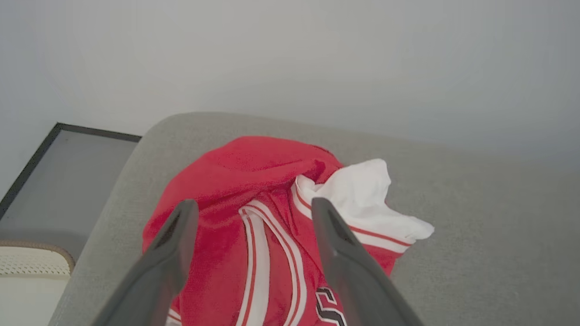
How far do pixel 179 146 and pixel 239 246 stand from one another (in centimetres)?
18.2

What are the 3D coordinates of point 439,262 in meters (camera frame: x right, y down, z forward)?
(0.154, 0.104, 0.310)

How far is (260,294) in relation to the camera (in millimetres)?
222

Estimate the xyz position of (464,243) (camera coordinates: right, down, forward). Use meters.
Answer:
(0.188, 0.088, 0.326)

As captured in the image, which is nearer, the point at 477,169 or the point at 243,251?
the point at 243,251

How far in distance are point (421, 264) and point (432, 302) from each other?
0.04 m

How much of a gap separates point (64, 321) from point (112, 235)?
89 mm

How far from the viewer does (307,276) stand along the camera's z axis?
0.792ft

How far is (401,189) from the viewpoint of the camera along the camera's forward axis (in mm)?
356

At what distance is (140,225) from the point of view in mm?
299

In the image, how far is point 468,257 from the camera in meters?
0.32

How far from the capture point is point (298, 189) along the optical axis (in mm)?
267

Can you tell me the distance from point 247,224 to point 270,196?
0.04 meters

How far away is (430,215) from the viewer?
341 millimetres

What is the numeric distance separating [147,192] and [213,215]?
0.423 feet

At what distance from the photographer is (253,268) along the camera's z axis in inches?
9.10

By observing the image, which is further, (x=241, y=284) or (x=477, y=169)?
(x=477, y=169)

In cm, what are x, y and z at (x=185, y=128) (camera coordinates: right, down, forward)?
(-14.3, -4.7, 37.6)

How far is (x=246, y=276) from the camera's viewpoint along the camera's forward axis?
22.7cm

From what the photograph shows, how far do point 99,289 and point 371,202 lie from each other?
27.8 cm

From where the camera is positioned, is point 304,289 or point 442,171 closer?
point 304,289
